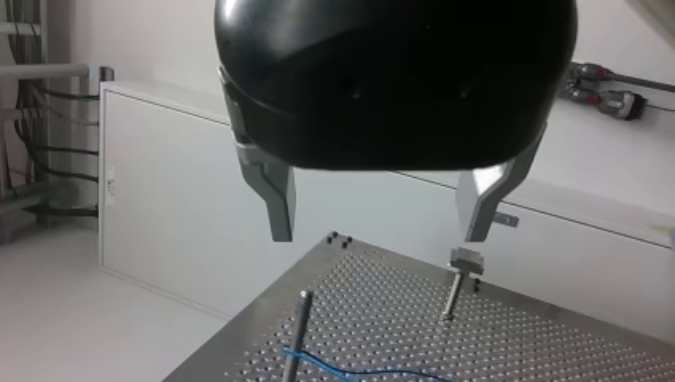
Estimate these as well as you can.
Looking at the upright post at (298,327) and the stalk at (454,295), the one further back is the stalk.
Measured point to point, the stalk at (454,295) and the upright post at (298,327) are 0.4 m apart.
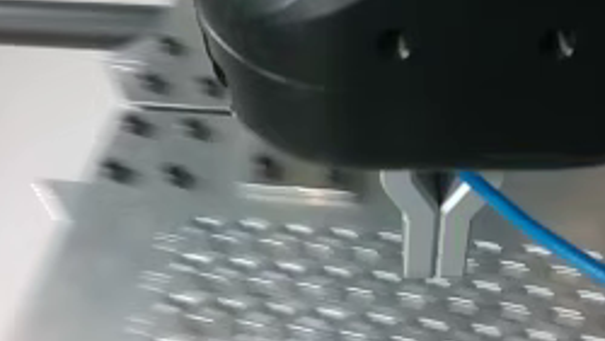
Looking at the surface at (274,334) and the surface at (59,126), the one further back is the surface at (59,126).
